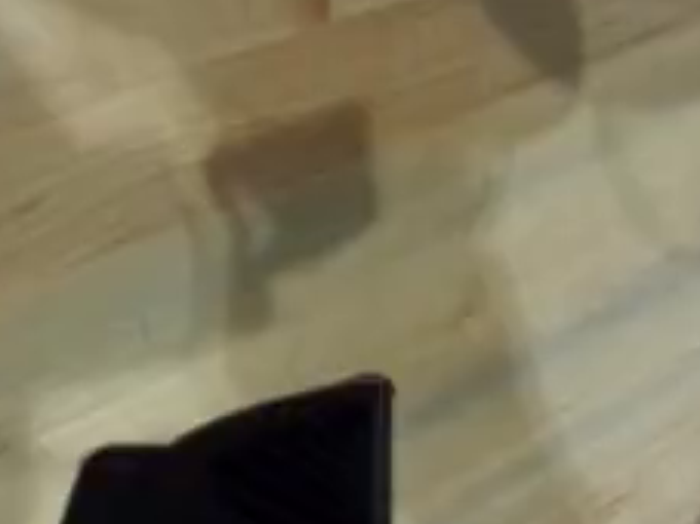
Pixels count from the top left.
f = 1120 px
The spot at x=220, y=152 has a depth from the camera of 14.1 in.
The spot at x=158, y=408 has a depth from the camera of 14.3 in.
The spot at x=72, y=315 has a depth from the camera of 13.4 in.
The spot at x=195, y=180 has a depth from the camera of 13.9 in.
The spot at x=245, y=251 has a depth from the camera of 14.6 in.
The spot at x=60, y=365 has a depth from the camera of 13.5 in.
